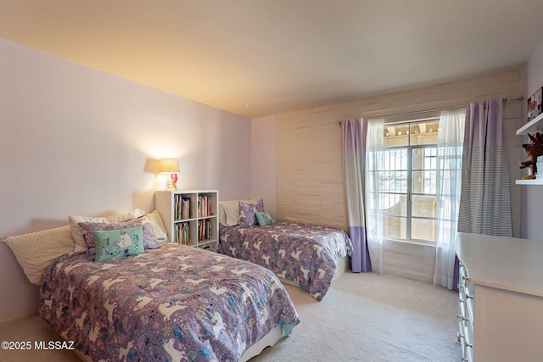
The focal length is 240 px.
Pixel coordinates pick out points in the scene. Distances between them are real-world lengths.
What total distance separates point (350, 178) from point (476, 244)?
1.92 m

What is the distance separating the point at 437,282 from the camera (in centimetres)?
303

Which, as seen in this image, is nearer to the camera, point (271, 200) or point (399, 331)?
point (399, 331)

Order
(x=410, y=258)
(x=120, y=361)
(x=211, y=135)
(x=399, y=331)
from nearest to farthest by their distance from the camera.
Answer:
1. (x=120, y=361)
2. (x=399, y=331)
3. (x=410, y=258)
4. (x=211, y=135)

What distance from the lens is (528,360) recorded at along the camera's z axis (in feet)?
3.49

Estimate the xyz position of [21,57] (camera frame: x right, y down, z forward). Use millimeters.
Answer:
(-2269, -1125, 2186)

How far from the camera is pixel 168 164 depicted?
308cm

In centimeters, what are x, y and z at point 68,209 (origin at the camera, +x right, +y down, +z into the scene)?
(-208, 30, 247)

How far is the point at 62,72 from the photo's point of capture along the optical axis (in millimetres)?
2418

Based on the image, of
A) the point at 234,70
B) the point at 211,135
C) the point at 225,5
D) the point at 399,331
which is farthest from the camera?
the point at 211,135

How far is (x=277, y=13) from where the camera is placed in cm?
174

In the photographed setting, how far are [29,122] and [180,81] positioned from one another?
4.93 feet

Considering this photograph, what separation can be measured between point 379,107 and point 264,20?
228 centimetres

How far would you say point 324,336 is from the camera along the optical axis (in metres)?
2.04

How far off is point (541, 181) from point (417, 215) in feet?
6.28

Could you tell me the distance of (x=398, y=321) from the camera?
7.44 ft

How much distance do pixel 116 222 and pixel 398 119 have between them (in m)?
3.65

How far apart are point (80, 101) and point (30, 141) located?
0.60 metres

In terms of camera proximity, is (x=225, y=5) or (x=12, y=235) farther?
(x=12, y=235)

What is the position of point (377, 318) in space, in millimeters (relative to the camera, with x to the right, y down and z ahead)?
(1029, 1328, 2326)

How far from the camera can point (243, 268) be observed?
1.97 metres

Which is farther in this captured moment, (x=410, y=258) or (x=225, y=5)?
(x=410, y=258)

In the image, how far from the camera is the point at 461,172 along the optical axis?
286 centimetres
